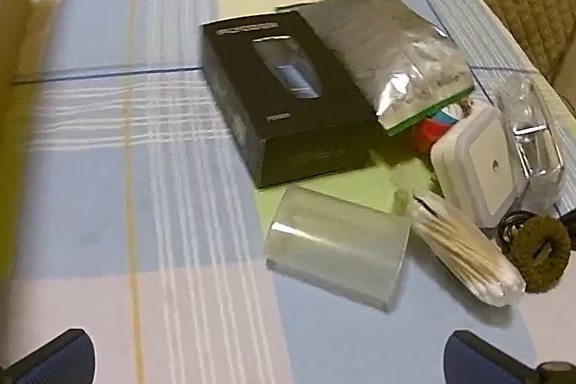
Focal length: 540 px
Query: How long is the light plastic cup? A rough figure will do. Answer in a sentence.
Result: At its longest, the light plastic cup measures roughly 7 cm.
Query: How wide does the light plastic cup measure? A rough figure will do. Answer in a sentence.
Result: To fit around the light plastic cup, the fingers should spread 5 cm.
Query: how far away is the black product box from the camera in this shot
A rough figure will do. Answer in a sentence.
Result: The black product box lies at roughly 31 cm from the camera.
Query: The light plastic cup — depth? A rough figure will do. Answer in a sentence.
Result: Along the camera's viewing axis, the light plastic cup is 29 cm out.
